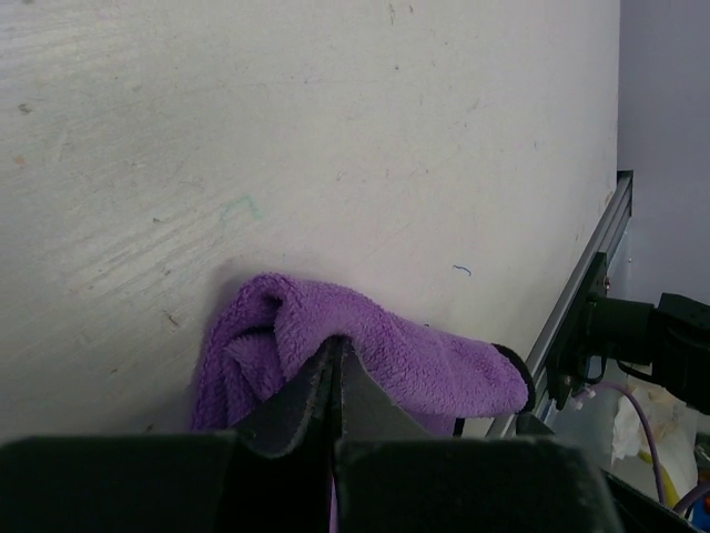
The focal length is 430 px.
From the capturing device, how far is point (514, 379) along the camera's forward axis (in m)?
0.186

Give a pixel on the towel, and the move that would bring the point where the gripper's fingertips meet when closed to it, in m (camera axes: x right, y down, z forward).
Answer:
(427,358), offset (0.032, 0.008, 0.011)

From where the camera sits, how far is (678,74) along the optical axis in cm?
53.1

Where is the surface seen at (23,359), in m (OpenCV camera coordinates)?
(-0.072, 0.019, 0.091)

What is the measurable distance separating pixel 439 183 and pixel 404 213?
34 mm

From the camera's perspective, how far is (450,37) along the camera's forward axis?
208 millimetres

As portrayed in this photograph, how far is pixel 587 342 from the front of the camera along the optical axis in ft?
1.442

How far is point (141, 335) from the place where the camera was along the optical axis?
0.358 feet

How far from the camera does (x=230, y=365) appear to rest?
124 millimetres

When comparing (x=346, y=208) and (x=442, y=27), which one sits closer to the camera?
(x=346, y=208)

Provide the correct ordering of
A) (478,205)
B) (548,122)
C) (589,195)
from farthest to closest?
(589,195) → (548,122) → (478,205)

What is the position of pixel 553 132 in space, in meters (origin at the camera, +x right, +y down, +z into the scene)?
(0.153, -0.110, 0.344)

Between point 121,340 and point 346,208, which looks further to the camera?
point 346,208

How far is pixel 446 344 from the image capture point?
17.3 cm

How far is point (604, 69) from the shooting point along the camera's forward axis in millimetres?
457

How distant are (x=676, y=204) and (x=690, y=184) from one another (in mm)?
34

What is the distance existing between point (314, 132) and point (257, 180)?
2.9 centimetres

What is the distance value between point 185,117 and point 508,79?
0.220 meters
